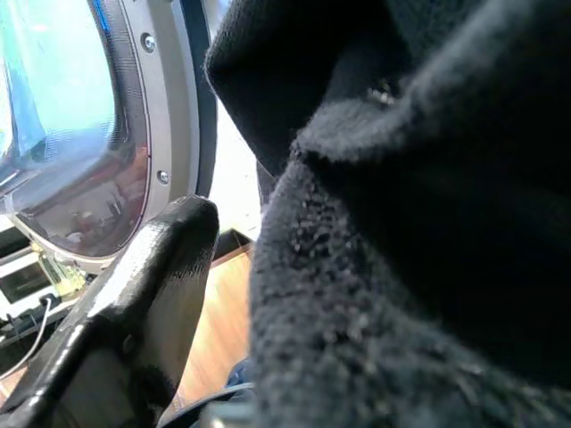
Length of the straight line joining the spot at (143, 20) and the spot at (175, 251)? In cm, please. 20.2
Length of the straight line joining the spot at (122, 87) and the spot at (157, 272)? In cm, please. 21.8
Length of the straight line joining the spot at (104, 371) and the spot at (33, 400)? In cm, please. 1.1
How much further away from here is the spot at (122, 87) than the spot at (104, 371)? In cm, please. 17.9
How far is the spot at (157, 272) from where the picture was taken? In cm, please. 6.6
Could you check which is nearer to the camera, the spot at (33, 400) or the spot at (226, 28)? spot at (33, 400)
